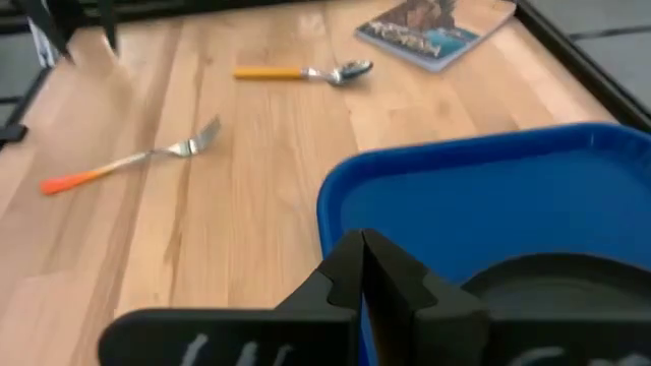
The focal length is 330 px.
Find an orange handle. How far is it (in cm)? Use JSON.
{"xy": [245, 72], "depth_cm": 44.8}
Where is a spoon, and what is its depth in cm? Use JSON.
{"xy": [353, 69], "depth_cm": 42.5}
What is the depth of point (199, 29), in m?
0.531
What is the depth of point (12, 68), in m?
0.489
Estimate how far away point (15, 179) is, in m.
0.356
